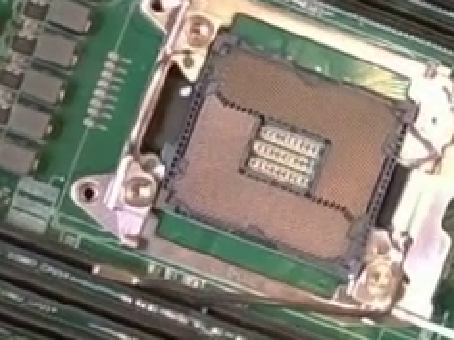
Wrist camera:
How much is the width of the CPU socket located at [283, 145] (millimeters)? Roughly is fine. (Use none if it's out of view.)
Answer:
58 mm
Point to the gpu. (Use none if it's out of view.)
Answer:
none
